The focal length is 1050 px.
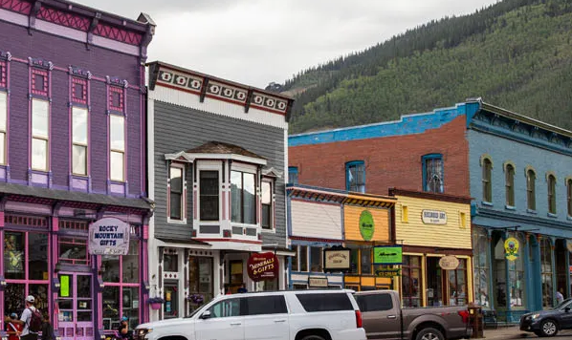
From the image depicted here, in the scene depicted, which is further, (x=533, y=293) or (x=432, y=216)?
(x=533, y=293)

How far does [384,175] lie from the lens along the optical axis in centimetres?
5147

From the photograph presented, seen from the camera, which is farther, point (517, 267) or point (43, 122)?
point (517, 267)

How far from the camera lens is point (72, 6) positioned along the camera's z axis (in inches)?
1196

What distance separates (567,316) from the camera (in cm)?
4142

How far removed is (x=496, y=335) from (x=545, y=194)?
1683 centimetres

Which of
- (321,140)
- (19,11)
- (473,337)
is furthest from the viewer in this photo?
(321,140)

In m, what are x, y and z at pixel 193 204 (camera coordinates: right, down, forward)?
(-3.02, 1.14, 34.30)

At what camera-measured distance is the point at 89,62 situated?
103ft

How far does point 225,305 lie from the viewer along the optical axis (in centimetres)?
2487

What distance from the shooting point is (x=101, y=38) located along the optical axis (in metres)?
31.8

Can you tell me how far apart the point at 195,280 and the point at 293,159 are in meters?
19.4

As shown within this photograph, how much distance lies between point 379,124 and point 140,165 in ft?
70.4

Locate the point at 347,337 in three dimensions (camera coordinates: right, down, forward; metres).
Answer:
(1.45, 3.99, 25.26)

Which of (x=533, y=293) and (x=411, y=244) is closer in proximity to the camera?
(x=411, y=244)

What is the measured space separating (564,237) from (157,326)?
3983 centimetres

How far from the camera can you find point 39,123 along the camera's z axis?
2938 cm

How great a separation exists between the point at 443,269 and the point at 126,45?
68.2ft

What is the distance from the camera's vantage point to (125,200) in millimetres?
31543

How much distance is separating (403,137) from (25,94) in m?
25.6

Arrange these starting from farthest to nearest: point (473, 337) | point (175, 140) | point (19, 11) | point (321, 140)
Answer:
point (321, 140) → point (473, 337) → point (175, 140) → point (19, 11)

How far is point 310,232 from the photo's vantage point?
39791mm

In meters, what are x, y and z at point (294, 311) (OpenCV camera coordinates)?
(0.18, 3.36, 24.99)
